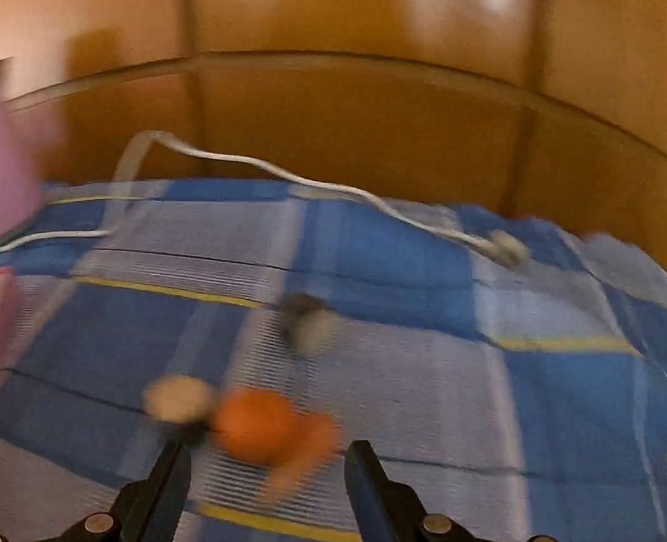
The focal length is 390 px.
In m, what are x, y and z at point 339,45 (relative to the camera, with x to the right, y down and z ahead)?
(0.017, -0.252, 0.377)

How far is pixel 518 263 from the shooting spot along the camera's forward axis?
1.138 feet

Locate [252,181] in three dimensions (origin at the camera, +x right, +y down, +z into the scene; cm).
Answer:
(-9.0, -10.6, 43.4)

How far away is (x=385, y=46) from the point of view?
374 millimetres

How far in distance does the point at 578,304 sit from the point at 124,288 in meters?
0.421

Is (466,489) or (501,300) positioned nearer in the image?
(466,489)

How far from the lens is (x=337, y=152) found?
0.449m

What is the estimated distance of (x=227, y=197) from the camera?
414 mm

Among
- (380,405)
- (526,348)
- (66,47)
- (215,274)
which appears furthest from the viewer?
(66,47)

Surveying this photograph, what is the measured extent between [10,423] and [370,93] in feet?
1.485

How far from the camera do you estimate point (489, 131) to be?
415mm

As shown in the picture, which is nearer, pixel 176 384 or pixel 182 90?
pixel 176 384

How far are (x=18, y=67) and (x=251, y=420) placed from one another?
1.983ft

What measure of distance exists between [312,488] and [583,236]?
49.9 centimetres

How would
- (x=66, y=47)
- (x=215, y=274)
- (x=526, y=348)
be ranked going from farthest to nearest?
(x=66, y=47)
(x=215, y=274)
(x=526, y=348)

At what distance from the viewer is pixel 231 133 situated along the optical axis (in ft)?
1.450

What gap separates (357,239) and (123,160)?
349mm

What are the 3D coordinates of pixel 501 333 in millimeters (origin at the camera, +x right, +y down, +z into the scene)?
(133, 43, 280)

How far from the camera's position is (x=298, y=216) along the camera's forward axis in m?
0.380

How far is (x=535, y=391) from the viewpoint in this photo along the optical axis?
238 mm

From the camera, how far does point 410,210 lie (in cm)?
43.1

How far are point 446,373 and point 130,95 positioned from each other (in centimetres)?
47.5

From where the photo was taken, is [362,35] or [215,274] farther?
[362,35]
